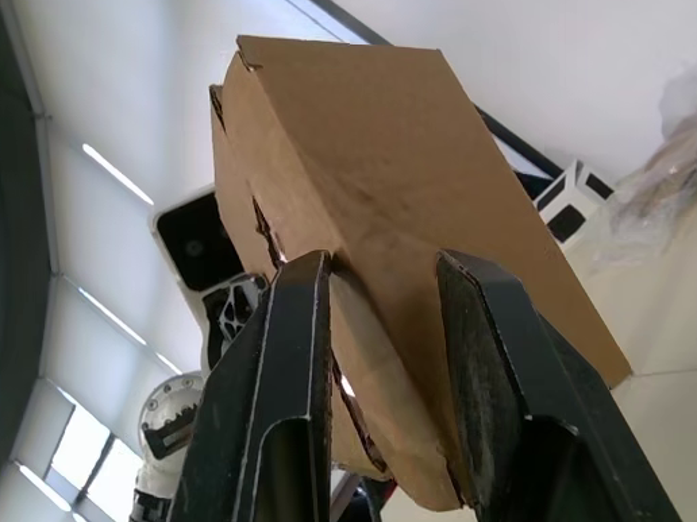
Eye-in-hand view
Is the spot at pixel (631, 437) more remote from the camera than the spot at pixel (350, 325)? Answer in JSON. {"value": false}
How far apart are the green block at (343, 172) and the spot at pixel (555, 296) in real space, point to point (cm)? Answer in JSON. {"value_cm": null}
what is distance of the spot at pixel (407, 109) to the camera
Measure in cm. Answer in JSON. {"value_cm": 13.1}
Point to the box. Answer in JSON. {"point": [377, 145]}
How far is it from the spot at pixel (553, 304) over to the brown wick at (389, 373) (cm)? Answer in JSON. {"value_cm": null}
